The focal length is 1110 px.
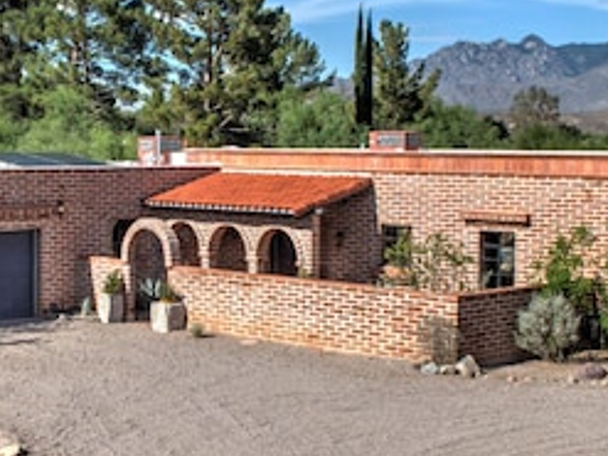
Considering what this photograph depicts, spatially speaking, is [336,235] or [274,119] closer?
[336,235]

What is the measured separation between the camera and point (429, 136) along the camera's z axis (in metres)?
50.1

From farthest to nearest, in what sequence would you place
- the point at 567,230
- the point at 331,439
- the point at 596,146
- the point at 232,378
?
1. the point at 596,146
2. the point at 567,230
3. the point at 232,378
4. the point at 331,439

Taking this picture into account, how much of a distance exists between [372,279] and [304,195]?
2088 mm

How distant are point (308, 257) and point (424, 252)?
2.34 meters

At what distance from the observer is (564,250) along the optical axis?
18.5 metres

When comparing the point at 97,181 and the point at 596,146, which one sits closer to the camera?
the point at 97,181

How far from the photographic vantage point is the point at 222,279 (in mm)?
19368

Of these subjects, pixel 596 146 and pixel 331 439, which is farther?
pixel 596 146

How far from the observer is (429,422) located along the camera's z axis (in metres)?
13.5

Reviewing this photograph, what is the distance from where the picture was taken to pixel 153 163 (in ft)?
87.0

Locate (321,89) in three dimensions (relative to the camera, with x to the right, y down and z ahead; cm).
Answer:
(75, -629, 5080)

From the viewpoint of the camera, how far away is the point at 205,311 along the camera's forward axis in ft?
64.1

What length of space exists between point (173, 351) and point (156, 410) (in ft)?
12.8

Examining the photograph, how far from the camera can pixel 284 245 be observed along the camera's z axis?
22980 mm

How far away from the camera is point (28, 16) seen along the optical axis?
5214 cm

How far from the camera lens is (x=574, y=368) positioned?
16.8 meters

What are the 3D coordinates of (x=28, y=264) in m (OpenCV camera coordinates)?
(-5.38, 0.73, 21.39)

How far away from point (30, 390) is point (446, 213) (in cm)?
873

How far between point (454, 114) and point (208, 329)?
38699 millimetres

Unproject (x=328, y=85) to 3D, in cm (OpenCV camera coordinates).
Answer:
(109, -654, 5101)

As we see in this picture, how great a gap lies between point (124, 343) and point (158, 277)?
4.56 meters

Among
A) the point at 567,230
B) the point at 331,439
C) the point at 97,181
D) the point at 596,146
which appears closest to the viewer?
the point at 331,439
